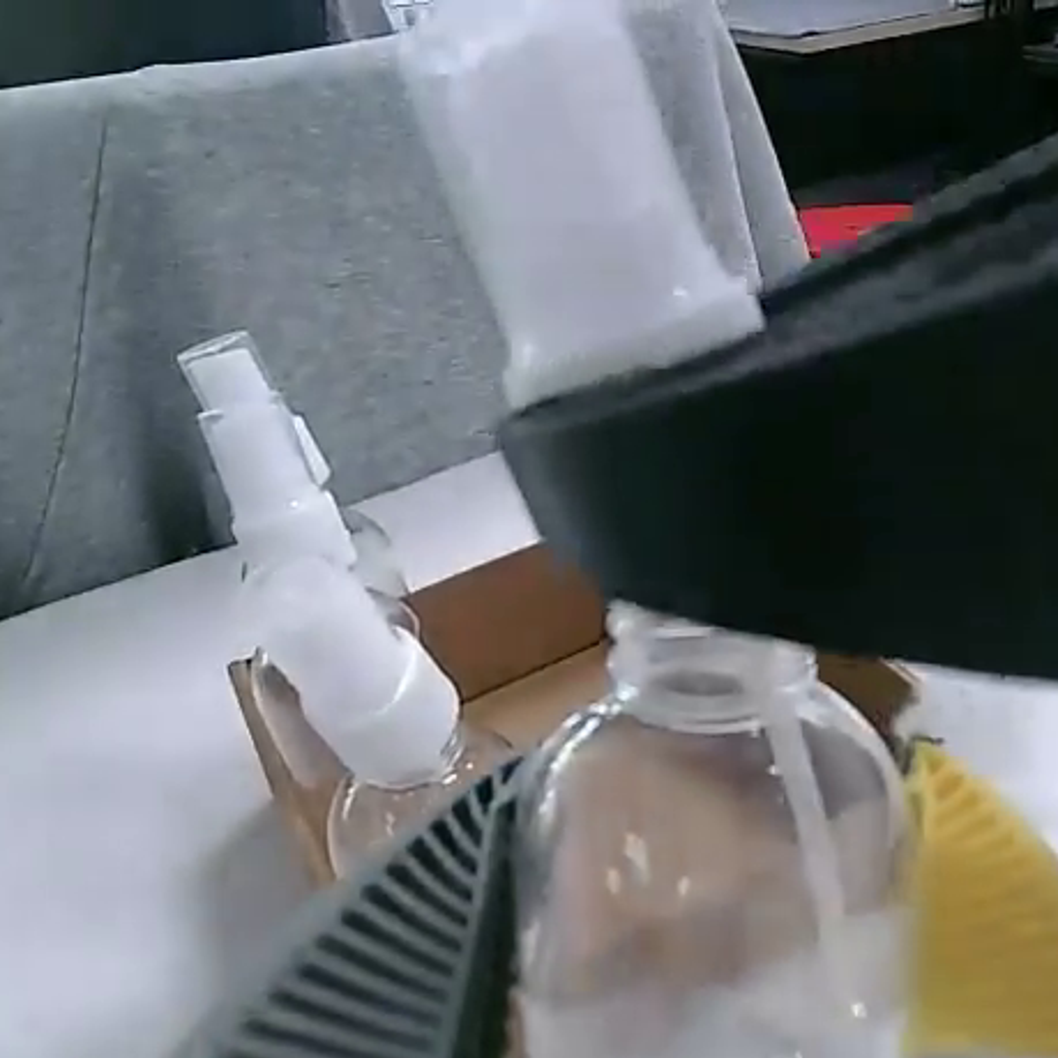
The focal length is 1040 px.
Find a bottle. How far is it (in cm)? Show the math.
Position in the image: (711, 858)
Edge pixels: (517, 856), (909, 856)
Span in pixels = 909 − 517 = 392 px
Real span ≈ 4.1 cm
Depth = focal length × real span / span in pixels = 1040 × 4.1 / 392 = 10.9 cm
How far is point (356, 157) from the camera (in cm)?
42.8
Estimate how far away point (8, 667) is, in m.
0.42
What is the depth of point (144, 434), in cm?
44.8
